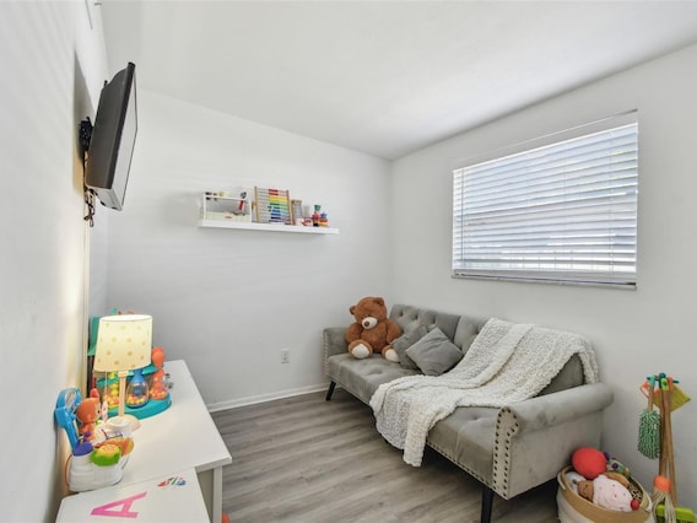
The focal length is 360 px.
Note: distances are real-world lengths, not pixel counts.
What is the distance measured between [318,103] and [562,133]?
1.72 metres

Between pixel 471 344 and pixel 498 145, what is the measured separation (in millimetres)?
1554

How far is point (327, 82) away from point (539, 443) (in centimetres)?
243

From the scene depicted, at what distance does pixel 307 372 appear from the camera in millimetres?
3434

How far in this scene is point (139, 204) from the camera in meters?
2.71

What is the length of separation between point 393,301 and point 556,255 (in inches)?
73.3

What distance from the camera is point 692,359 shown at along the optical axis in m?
1.75

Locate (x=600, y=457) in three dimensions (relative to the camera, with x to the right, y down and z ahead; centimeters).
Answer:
(127, 99, 178)

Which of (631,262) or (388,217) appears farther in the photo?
(388,217)

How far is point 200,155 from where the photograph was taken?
2934 millimetres

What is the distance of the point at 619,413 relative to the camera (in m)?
2.03

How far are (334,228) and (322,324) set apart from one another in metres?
0.93

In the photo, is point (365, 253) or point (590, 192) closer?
point (590, 192)

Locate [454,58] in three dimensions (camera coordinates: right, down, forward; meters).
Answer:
(0.60, -1.15, 2.03)

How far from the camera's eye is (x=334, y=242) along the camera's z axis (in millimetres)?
3578

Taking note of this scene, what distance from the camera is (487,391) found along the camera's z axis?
225 cm

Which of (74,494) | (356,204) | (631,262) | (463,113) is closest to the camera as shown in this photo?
(74,494)

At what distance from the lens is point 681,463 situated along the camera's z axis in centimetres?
177

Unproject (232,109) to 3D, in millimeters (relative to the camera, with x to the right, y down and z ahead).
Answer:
(-928, -1219, 2936)

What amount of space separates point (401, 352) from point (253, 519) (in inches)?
60.3

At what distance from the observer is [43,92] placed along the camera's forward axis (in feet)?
2.75

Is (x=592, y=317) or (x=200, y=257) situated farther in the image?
(x=200, y=257)

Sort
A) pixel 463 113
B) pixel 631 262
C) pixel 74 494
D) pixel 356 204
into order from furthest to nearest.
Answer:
1. pixel 356 204
2. pixel 463 113
3. pixel 631 262
4. pixel 74 494
